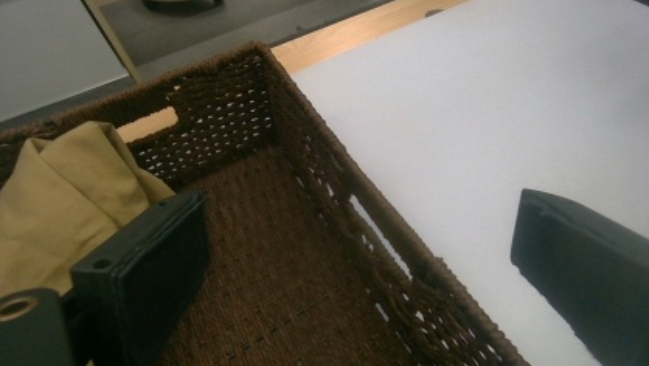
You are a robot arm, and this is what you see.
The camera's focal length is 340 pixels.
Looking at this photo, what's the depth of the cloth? about 209 mm
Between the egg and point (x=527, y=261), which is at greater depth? not visible
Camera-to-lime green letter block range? not in view
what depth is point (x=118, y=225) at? about 225 mm
